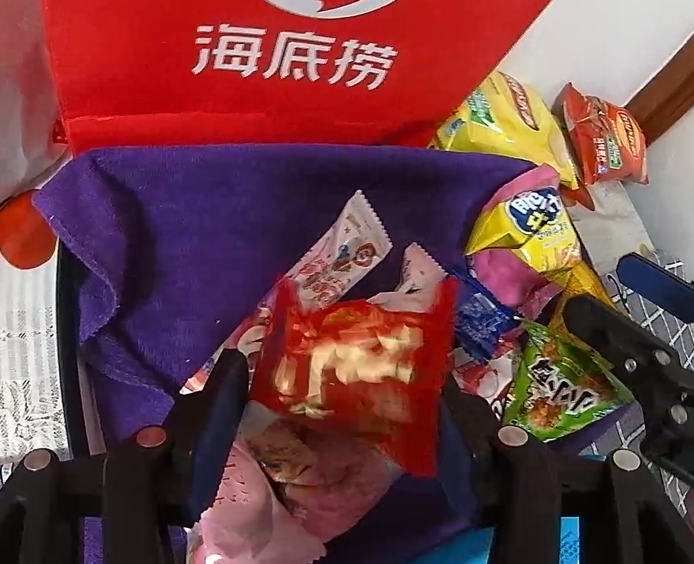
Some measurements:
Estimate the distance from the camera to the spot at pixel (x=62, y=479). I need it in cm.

6.1

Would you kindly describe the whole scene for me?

A container lined with purple cloth holds an assortment of colourful wrapped packets, mostly pink, with some blue, green and yellow ones. A red item with white Chinese characters stands behind it, and more packets lie at the upper right. A dark gripper reaches in from the bottom of the view.

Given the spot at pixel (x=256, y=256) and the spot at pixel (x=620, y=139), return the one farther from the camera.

spot at pixel (x=620, y=139)

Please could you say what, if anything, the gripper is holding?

A shiny red and gold packet

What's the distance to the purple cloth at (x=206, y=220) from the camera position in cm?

20.2

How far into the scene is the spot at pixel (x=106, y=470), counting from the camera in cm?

6.1

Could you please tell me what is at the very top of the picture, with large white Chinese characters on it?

A red box or bag

